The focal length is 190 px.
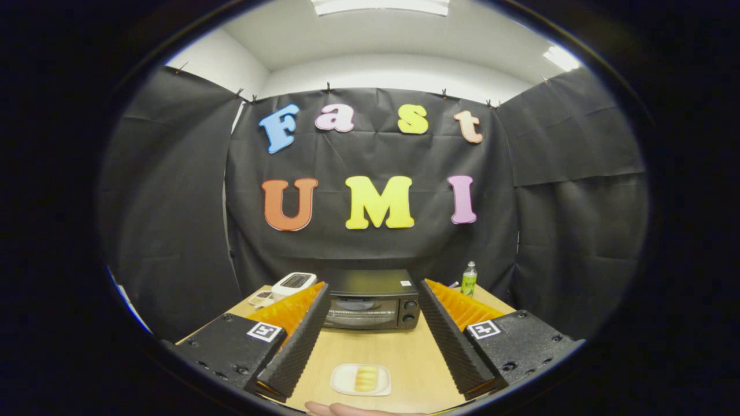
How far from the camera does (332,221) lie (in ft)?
3.128

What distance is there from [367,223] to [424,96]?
1124mm

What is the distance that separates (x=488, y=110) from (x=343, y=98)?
3.672 ft

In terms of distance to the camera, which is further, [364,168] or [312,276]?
[364,168]

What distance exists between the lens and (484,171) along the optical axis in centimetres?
100.6

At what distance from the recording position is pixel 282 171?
3.177 feet

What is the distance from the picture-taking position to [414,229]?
963mm

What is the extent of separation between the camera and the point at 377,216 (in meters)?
0.973

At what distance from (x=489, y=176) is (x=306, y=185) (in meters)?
1.104

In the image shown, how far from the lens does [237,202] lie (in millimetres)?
889

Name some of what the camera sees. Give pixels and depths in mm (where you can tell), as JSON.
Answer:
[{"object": "white pop-up toaster", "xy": [293, 282], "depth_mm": 624}, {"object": "wooden table", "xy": [375, 349], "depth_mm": 431}, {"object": "black toaster oven", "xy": [372, 300], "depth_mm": 488}, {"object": "green bottle", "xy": [469, 279], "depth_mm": 663}, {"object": "small white plate", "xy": [361, 380]}]

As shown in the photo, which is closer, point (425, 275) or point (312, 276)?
point (312, 276)

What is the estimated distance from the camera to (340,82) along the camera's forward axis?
109.8cm

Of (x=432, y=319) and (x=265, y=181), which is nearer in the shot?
(x=432, y=319)

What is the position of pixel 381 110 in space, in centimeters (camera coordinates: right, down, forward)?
(4.8, -77.9, 104.4)

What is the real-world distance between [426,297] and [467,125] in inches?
53.57

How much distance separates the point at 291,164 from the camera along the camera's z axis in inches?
38.42

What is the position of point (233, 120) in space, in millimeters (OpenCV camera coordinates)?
(-970, -753, 852)
